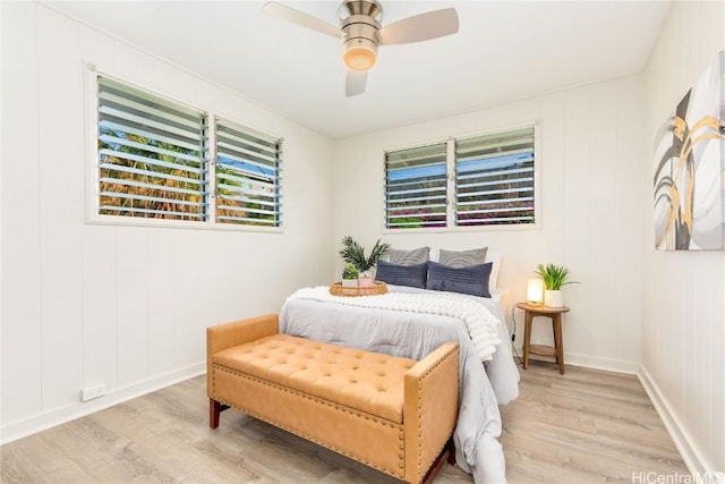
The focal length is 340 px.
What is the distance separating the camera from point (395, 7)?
85.9 inches

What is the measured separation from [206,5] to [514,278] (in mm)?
3533

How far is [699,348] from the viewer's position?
1695 millimetres

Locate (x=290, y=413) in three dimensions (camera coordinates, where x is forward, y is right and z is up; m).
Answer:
(1.77, -0.38, -0.90)

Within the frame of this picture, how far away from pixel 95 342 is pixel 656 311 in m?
4.13

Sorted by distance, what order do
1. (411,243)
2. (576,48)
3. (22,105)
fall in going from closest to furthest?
(22,105) < (576,48) < (411,243)

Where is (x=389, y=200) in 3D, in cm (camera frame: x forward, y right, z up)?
(448, 35, 56)

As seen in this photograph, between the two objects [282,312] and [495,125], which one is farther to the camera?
[495,125]

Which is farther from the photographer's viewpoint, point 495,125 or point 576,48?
point 495,125

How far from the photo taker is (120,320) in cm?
255

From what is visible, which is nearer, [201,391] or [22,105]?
[22,105]

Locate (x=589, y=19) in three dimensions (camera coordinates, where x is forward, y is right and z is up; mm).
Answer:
(2318, 1565, 1530)

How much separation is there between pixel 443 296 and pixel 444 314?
2.24 ft

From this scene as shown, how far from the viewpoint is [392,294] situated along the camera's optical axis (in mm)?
2787

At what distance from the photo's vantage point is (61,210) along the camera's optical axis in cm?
224

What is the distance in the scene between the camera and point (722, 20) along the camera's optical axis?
1461 mm

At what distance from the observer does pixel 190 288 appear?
3.04 metres

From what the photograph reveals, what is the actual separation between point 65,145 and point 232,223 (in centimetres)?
143

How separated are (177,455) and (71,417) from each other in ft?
3.26

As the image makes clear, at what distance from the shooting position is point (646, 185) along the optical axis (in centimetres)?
294

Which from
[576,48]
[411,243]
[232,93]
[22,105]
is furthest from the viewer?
[411,243]

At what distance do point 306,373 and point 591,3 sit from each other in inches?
113

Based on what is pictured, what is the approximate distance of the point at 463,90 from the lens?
3348 mm
